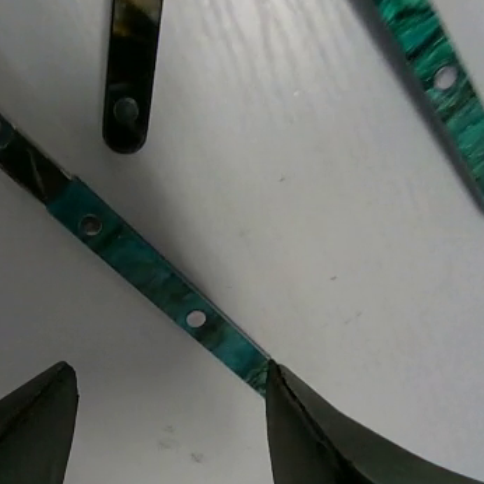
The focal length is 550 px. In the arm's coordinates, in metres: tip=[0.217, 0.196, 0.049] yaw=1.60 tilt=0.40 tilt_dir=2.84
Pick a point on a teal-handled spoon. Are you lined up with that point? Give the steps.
Teal-handled spoon: at (144, 266)
Spot straight below the gripper: (160, 311)
Error right in the picture ≈ -0.005 m
Error up in the picture ≈ 0.016 m
Picture right, in the arm's axes = (cos(yaw), sin(yaw)) = (cos(1.60), sin(1.60)) = (-0.029, 1.000)
Picture up, in the arm's axes = (-sin(yaw), cos(yaw)) = (-1.000, -0.029)
Move = error right × picture right + error up × picture up = -0.005 × (-0.029, 1.000) + 0.016 × (-1.000, -0.029) = (-0.016, -0.005) m
Target = tip + move = (0.217, 0.196) + (-0.016, -0.005) = (0.201, 0.191) m
Length of the move = √((-0.016)² + (-0.005)²) = 0.017 m
Lined up (within 0.02 m)? 0.017 < 0.02, so yes
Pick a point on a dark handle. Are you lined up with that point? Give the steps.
Dark handle: at (132, 53)
Spot straight below the gripper: (160, 311)
Error right in the picture ≈ -0.006 m
Error up in the picture ≈ 0.077 m
Picture right, in the arm's axes = (cos(yaw), sin(yaw)) = (cos(1.60), sin(1.60)) = (-0.029, 1.000)
Picture up, in the arm's axes = (-sin(yaw), cos(yaw)) = (-1.000, -0.029)
Move = error right × picture right + error up × picture up = -0.006 × (-0.029, 1.000) + 0.077 × (-1.000, -0.029) = (-0.077, -0.008) m
Target = tip + move = (0.217, 0.196) + (-0.077, -0.008) = (0.140, 0.188) m
Length of the move = √((-0.077)² + (-0.008)²) = 0.077 m
Lined up (within 0.02 m)? 0.077 ≥ 0.02, so no
